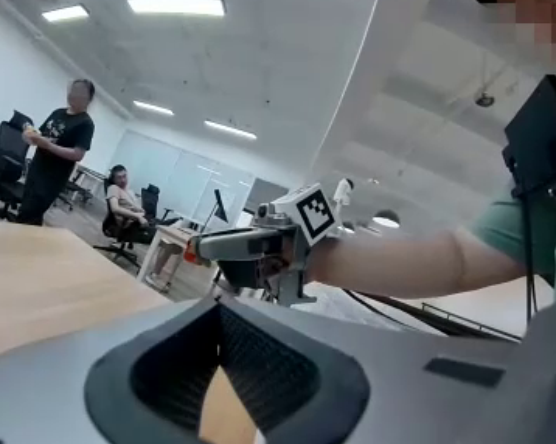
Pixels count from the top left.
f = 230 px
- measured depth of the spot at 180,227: 258.7 cm.
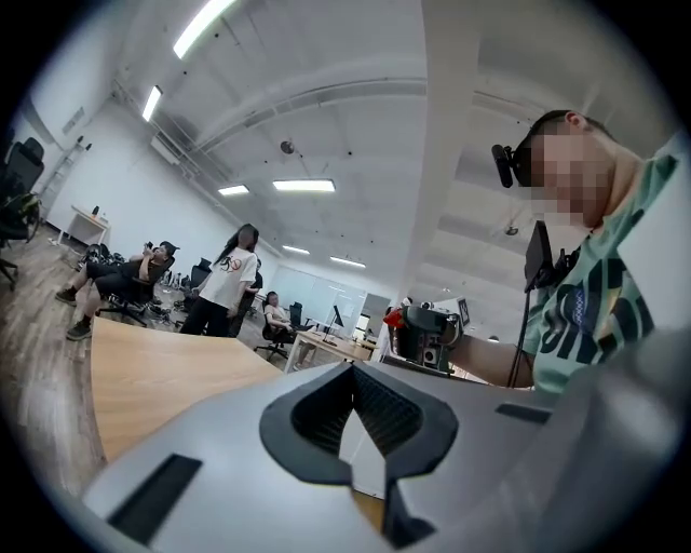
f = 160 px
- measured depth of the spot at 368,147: 220.1 cm.
